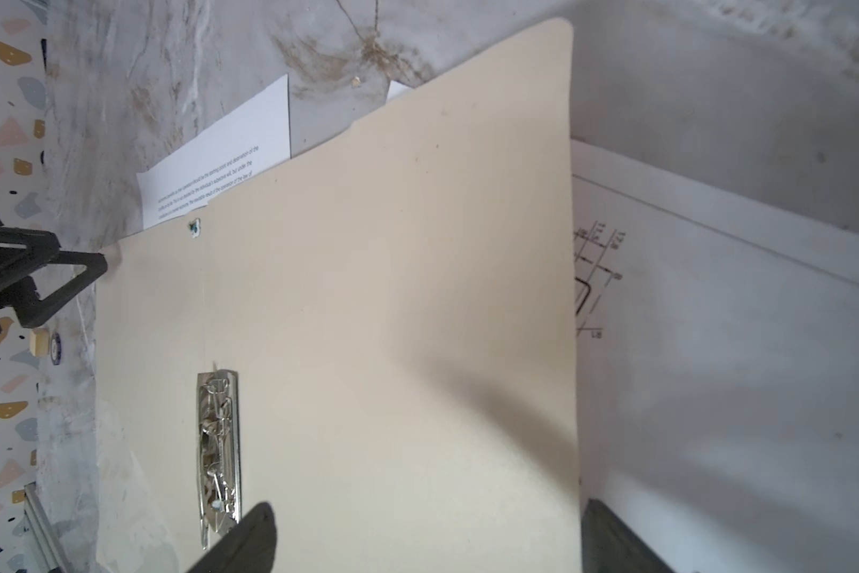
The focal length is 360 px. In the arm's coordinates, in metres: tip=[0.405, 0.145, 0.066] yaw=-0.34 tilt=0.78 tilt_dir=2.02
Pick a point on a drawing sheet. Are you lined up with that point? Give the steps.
Drawing sheet: at (762, 335)
Going straight down, the gripper lands at: (489, 473)
Error right in the image ≈ 0.074 m
Error up in the image ≈ 0.045 m
Image right, in the arm's axes = (cos(yaw), sin(yaw)) = (cos(-0.34), sin(-0.34)) = (0.943, -0.333)
Image up, in the arm's axes = (-sin(yaw), cos(yaw)) = (0.333, 0.943)
Move = error right × image right + error up × image up = 0.074 × (0.943, -0.333) + 0.045 × (0.333, 0.943) = (0.085, 0.018) m
Goal = tip + move = (0.405, 0.145) + (0.085, 0.018) = (0.490, 0.163) m
Length of the move = √(0.085² + 0.018²) = 0.087 m
Lined up (within 0.02 m)? 0.087 ≥ 0.02, so no
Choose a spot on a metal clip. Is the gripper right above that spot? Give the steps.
Metal clip: at (218, 463)
Going straight down, the gripper lands at: (489, 473)
Error right in the image ≈ -0.195 m
Error up in the image ≈ -0.032 m (measured parallel to the ground, though from here the point appears above the landing spot)
Image right, in the arm's axes = (cos(yaw), sin(yaw)) = (cos(-0.34), sin(-0.34)) = (0.943, -0.333)
Image up, in the arm's axes = (-sin(yaw), cos(yaw)) = (0.333, 0.943)
Move = error right × image right + error up × image up = -0.195 × (0.943, -0.333) + (-0.032) × (0.333, 0.943) = (-0.195, 0.035) m
Goal = tip + move = (0.405, 0.145) + (-0.195, 0.035) = (0.210, 0.180) m
Length of the move = √((-0.195)² + 0.035²) = 0.198 m
Lined up (within 0.02 m)? 0.198 ≥ 0.02, so no
